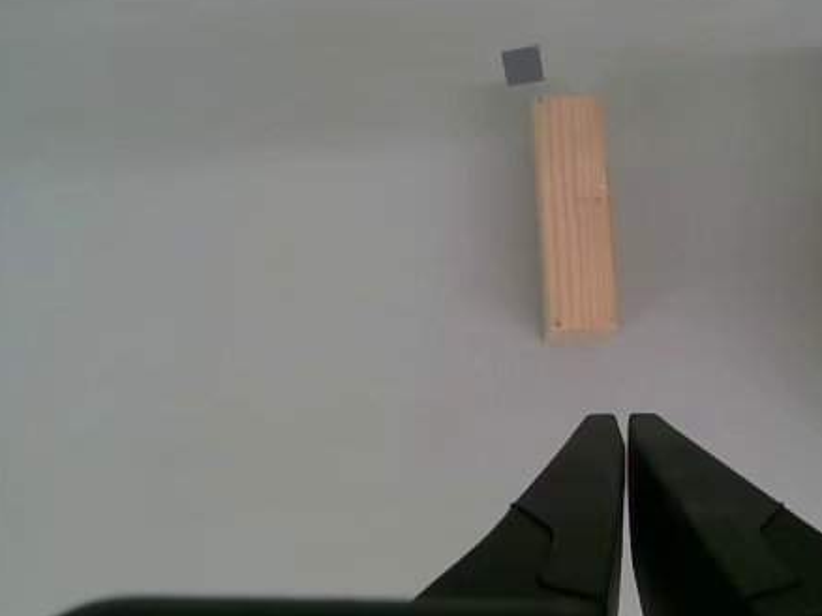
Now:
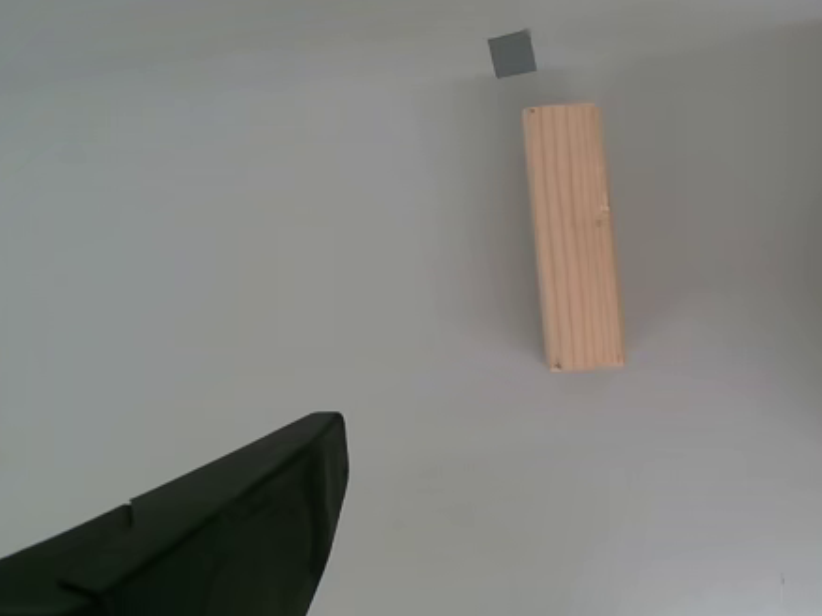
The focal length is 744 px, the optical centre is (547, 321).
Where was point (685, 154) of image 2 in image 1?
[676, 158]
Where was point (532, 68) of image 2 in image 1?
[540, 78]
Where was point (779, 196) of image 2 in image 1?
[760, 198]
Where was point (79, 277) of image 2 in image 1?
[113, 244]
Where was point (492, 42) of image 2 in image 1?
[505, 54]
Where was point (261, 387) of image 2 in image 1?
[275, 353]
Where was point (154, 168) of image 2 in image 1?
[192, 149]
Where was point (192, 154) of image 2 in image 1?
[228, 139]
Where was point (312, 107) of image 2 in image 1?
[341, 103]
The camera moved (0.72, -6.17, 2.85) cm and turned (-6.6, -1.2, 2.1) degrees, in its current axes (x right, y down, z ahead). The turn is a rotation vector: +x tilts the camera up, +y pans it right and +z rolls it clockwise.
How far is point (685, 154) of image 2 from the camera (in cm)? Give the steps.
Match in image 1: (676, 158)
Lens distortion: small
Without the rotation = (676, 158) rotated by (6.6, 1.2, -2.1) degrees = (689, 59)
Disparity in y = 59 - 154 = -95 px
Pixels from centre = 59 - 321 = -262 px
Depth = (focal length * move down - pixels from centre * move ahead) / disparity = (744 * (-6.17) - (-262) * 2.85) / (-95) = (-4590.48 - (-746.7)) / (-95) = -3843.78 / (-95) = 40.5 cm
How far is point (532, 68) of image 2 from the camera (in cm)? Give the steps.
Match in image 1: (540, 78)
Lens distortion: small
Without the rotation = (540, 78) rotated by (6.6, 1.2, -2.1) degrees = (545, -21)
Disparity in y = -21 - 68 = -89 px
Pixels from centre = -21 - 321 = -342 px
Depth = (focal length * move down - pixels from centre * move ahead) / disparity = (744 * (-6.17) - (-342) * 2.85) / (-89) = (-4590.48 - (-974.7)) / (-89) = -3615.78 / (-89) = 40.6 cm
